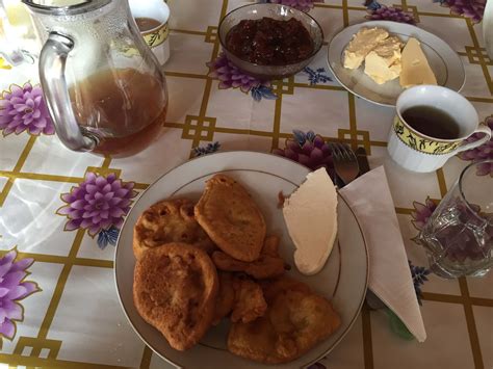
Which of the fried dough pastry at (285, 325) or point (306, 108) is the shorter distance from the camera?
fried dough pastry at (285, 325)

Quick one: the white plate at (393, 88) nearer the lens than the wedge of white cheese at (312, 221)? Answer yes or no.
no

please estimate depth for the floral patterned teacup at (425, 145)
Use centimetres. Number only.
67.0

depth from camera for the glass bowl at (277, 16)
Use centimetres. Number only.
83.5

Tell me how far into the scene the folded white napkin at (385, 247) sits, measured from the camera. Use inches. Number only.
24.8

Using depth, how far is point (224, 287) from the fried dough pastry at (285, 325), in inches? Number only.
2.5

